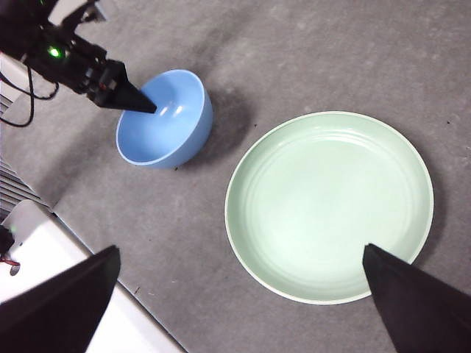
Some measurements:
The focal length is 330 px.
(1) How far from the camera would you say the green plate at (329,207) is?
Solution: around 33.6cm
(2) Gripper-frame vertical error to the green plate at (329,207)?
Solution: 7.9cm down
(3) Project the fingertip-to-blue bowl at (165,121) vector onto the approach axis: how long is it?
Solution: around 35.4cm
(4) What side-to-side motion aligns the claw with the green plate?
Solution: 8.8cm to the right
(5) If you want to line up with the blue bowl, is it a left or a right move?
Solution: left
